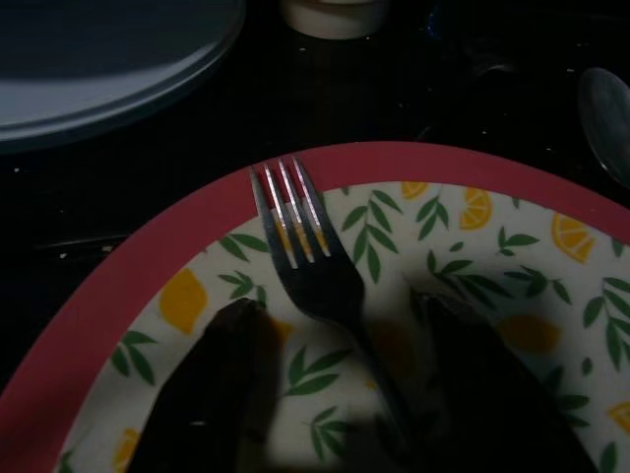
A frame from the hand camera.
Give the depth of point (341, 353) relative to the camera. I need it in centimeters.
10.3
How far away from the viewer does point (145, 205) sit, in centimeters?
14.0
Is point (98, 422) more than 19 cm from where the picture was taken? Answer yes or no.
No.
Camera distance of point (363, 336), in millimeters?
103
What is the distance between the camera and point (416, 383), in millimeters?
99
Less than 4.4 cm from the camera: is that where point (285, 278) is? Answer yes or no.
No.
